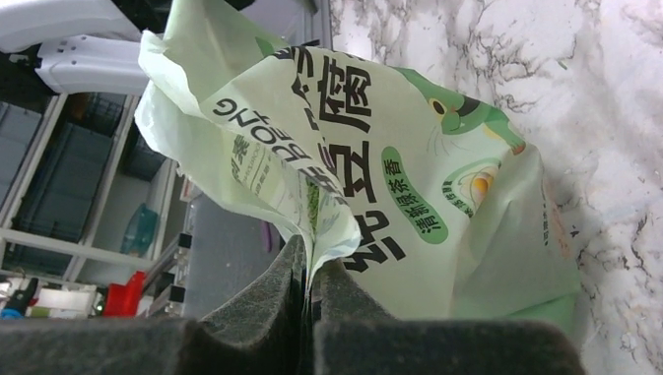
(1) Can you tell if the point at x=350, y=310 is closer to the camera than the point at x=137, y=187? True or false?
Solution: true
(2) Can you tell if the point at x=321, y=281 is closer to the camera than the point at x=275, y=340? True or false?
Solution: false
(3) Can you tell if the point at x=472, y=178 is closer to the camera than the point at x=78, y=3? True or false?
Solution: true
(4) From this vantage point, how far off is the point at x=524, y=197 (centimetres)?
Solution: 19.5
(5) I'm wondering how far the point at x=78, y=3 is from the point at x=137, y=187. Measure in centimetres.
Solution: 226.0
(6) How far off is the point at x=472, y=178 from the point at x=275, y=340 (centimetres)?
Solution: 14.2
(7) Compute the norm of the vector from the point at x=350, y=310 to the point at x=524, y=197. Measure in centimetres.
Solution: 14.2
